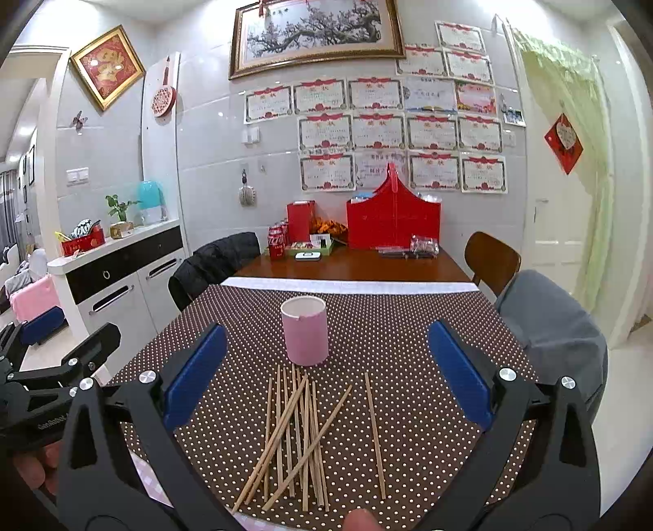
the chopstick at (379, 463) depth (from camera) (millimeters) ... 225
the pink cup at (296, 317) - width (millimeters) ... 75
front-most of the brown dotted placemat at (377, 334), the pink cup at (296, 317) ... pink cup
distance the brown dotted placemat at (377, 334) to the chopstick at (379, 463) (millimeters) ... 294
